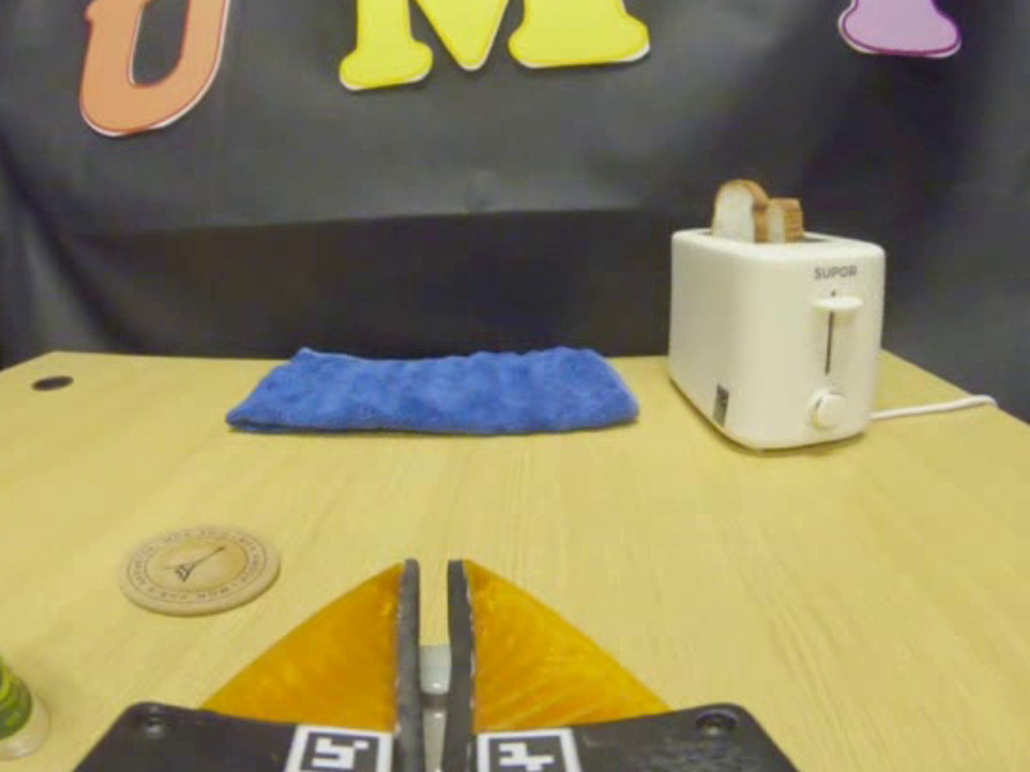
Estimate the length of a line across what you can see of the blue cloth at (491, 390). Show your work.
Physical size ≈ 35.6 cm
Endpoints: (251, 392), (628, 390)
Size in the image = √((628 - 251)² + (392 - 390)²) = 377 px
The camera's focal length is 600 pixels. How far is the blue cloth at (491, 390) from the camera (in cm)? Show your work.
Depth = focal length · physical size / size in the image = 600 · 35.6 / 377 = 56.7 cm
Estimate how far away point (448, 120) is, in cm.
64.6
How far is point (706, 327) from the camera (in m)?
0.468
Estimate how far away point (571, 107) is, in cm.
60.6
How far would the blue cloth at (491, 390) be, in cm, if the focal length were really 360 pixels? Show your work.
Depth = focal length · physical size / size in the image = 360 · 35.6 / 377 = 34.0 cm
